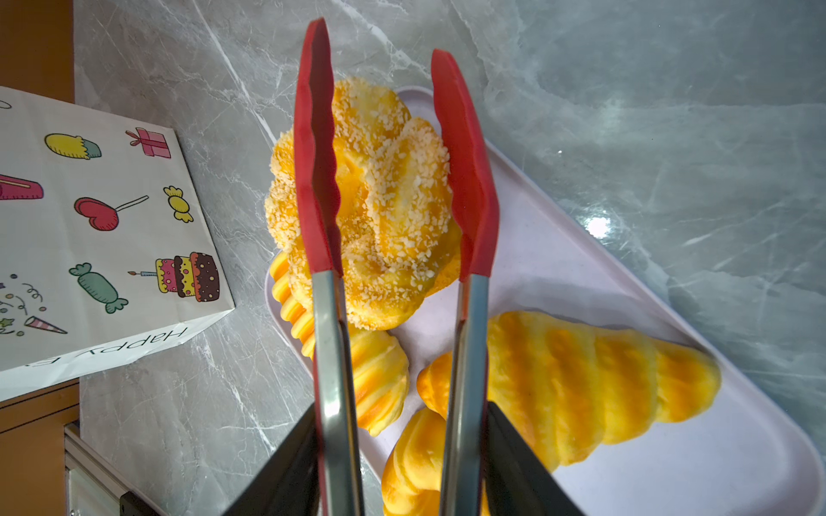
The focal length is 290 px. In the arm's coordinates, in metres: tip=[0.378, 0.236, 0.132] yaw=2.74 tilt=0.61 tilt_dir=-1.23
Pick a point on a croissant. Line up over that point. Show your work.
Croissant: at (583, 384)
Where the gripper would land: (406, 417)
Offset right in the image ≈ 0.059 m
Offset up in the image ≈ -0.009 m, after correcting for the viewing angle (in raw pixels, the point is above the landing spot)
Image right, in the arm's axes = (cos(yaw), sin(yaw)) = (cos(2.74), sin(2.74)) = (-0.920, 0.391)
Image up, in the arm's axes = (-sin(yaw), cos(yaw)) = (-0.391, -0.920)
Move = offset right × image right + offset up × image up = 0.059 × (-0.920, 0.391) + (-0.009) × (-0.391, -0.920) = (-0.051, 0.031) m
New position = tip + move = (0.378, 0.236) + (-0.051, 0.031) = (0.327, 0.267) m
Length of the move = √((-0.051)² + 0.031²) = 0.060 m
Lined up before moving (within 0.02 m)? 0.060 ≥ 0.02, so no
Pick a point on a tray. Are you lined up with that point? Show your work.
Tray: at (729, 463)
Where the gripper would land: (406, 417)
Offset right in the image ≈ 0.129 m
Offset up in the image ≈ -0.051 m
Image right, in the arm's axes = (cos(yaw), sin(yaw)) = (cos(2.74), sin(2.74)) = (-0.920, 0.391)
Image up, in the arm's axes = (-sin(yaw), cos(yaw)) = (-0.391, -0.920)
Move = offset right × image right + offset up × image up = 0.129 × (-0.920, 0.391) + (-0.051) × (-0.391, -0.920) = (-0.099, 0.097) m
New position = tip + move = (0.378, 0.236) + (-0.099, 0.097) = (0.279, 0.333) m
Length of the move = √((-0.099)² + 0.097²) = 0.139 m
Lined up (within 0.02 m)? 0.139 ≥ 0.02, so no
